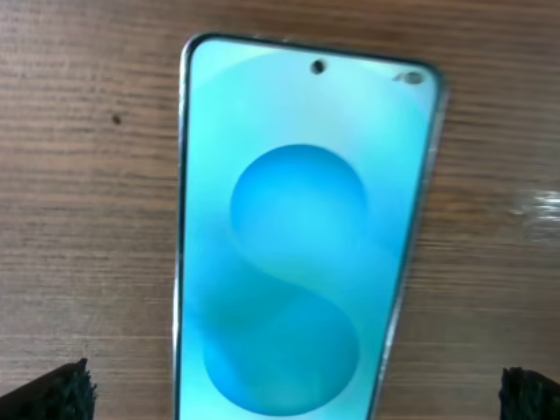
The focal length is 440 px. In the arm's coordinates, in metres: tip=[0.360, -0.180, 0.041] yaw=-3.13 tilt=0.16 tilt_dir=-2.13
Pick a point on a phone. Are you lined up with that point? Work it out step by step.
Phone: at (309, 126)
Spot straight below the gripper: (290, 296)
Error right in the picture ≈ 0.006 m
Error up in the picture ≈ 0.052 m
Picture right, in the arm's axes = (cos(yaw), sin(yaw)) = (cos(-3.13), sin(-3.13)) = (-1.000, -0.012)
Picture up, in the arm's axes = (-sin(yaw), cos(yaw)) = (0.012, -1.000)
Move = error right × picture right + error up × picture up = 0.006 × (-1.000, -0.012) + 0.052 × (0.012, -1.000) = (-0.005, -0.052) m
Goal = tip + move = (0.360, -0.180) + (-0.005, -0.052) = (0.355, -0.232) m
Distance to move = √((-0.005)² + (-0.052)²) = 0.052 m
Lined up (within 0.02 m)? 0.052 ≥ 0.02, so no
